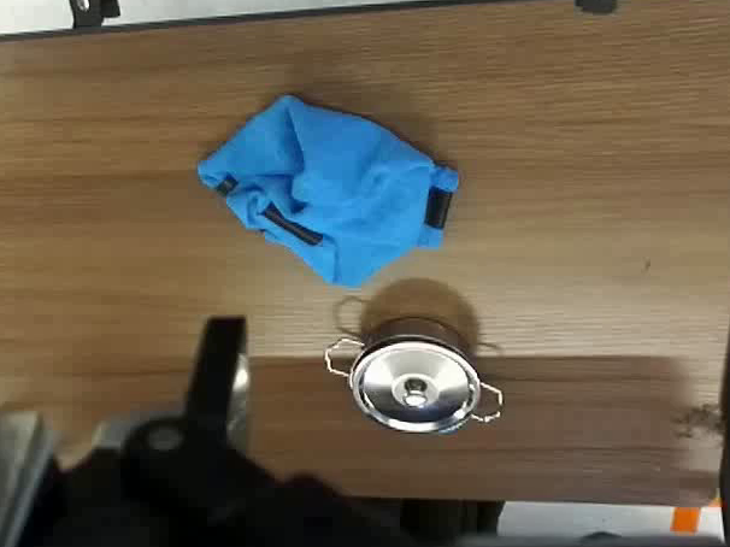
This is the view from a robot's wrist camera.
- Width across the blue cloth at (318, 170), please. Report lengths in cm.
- Probably around 10.5 cm.
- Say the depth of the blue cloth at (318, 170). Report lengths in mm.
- Around 563 mm.
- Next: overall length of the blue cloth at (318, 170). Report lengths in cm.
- It's 15.5 cm long.
